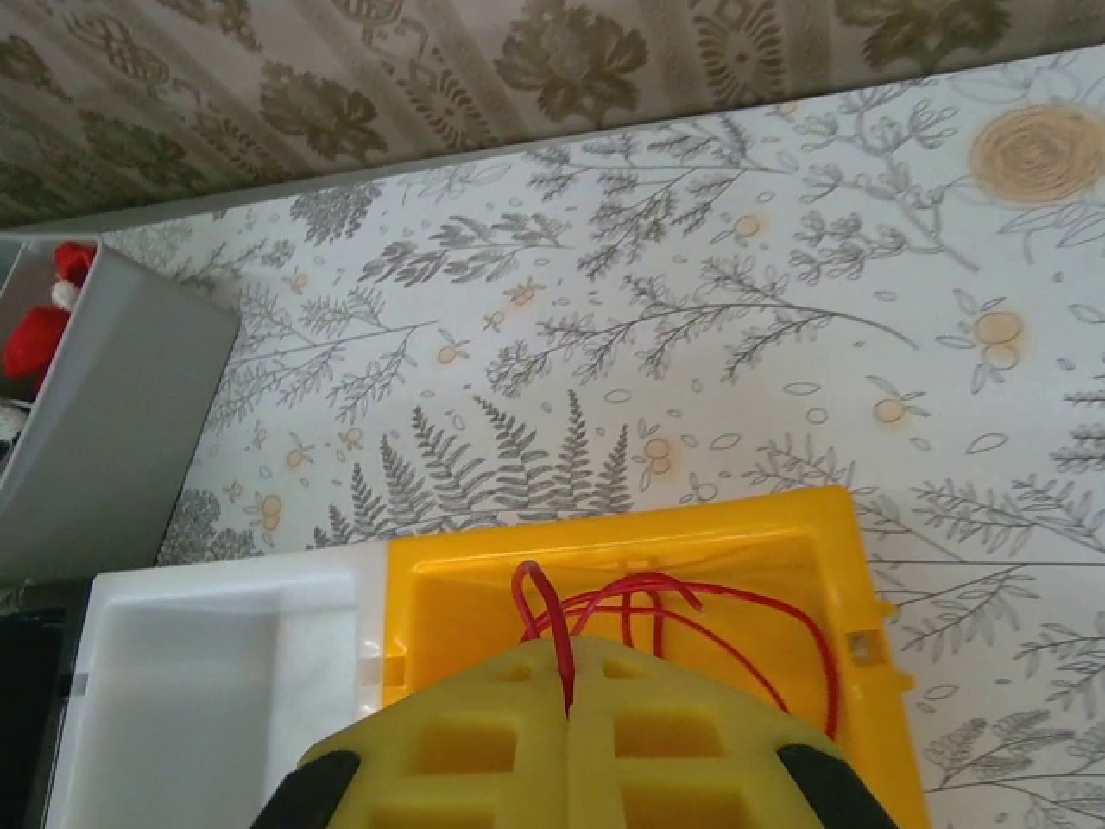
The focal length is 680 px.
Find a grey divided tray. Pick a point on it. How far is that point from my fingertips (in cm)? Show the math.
Where the fingertips would meet: at (566, 670), depth ≈ 9.3 cm
Grey divided tray: at (94, 470), depth ≈ 29.4 cm
Ahead = object depth - fingertip depth = 29.4 - 9.3 = 20.1 cm
Right of the fingertips ≈ -20.6 cm
Down from the fingertips ≈ -1.1 cm
Total distance = sqrt(ahead^2 + right^2 + down^2) = sqrt(20.1^2 + (-20.6)^2 + (-1.1)^2) = 28.8 cm
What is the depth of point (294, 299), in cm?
34.7
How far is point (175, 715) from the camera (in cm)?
23.6
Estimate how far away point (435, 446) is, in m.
0.286
